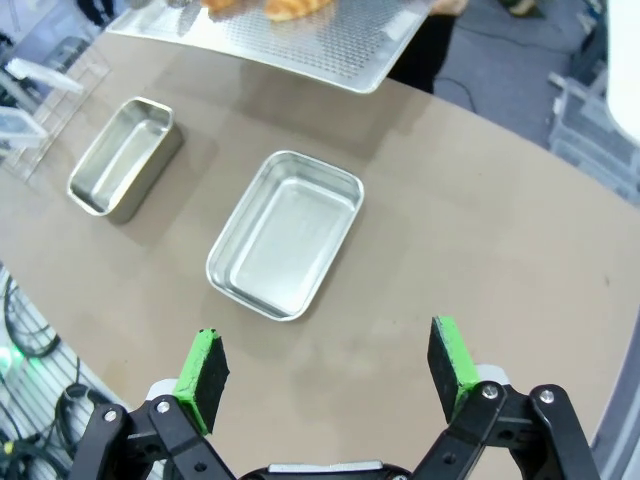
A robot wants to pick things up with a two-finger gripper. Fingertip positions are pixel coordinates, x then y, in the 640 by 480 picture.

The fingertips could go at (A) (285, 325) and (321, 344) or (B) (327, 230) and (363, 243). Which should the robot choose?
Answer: B

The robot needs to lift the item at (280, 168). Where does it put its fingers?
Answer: [[229, 211], [257, 228]]

